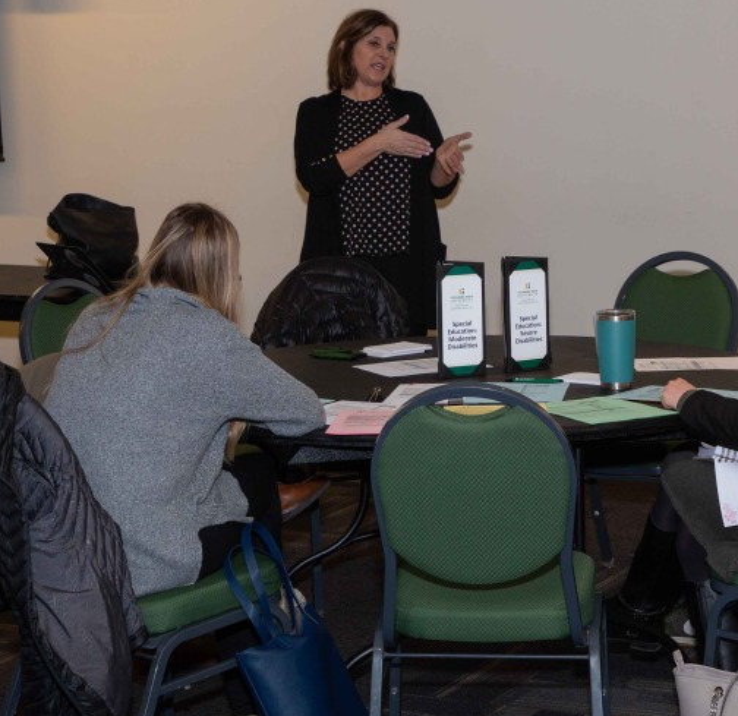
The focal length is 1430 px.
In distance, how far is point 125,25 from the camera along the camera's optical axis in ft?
18.7

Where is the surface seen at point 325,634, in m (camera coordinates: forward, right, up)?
(2.58, -0.08, -0.50)

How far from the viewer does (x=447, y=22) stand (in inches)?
205

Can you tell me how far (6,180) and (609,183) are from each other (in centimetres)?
255

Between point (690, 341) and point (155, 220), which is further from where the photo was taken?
point (155, 220)

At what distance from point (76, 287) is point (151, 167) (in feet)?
6.62

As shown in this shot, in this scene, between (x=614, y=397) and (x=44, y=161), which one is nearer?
(x=614, y=397)

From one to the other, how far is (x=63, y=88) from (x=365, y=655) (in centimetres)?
348

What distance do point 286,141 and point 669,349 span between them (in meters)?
2.39

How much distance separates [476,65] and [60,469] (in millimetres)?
3224

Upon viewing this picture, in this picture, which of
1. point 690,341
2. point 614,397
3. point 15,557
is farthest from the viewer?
point 690,341

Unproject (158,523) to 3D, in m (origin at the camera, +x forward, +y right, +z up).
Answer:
(2.59, -0.38, -0.30)

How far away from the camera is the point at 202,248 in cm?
272

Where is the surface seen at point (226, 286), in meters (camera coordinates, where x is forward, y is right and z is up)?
(2.75, -0.27, 0.14)

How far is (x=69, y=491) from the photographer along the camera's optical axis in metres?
2.37

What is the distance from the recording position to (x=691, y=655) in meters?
3.31

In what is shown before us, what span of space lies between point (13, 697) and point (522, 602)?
41.4 inches

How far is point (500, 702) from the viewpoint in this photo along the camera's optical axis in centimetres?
319

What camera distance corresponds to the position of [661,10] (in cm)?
491

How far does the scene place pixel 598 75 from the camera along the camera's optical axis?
504 centimetres

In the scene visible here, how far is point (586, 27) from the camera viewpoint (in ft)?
16.5

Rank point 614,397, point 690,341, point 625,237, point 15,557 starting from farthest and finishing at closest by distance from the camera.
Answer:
point 625,237 → point 690,341 → point 614,397 → point 15,557

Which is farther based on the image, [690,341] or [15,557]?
[690,341]
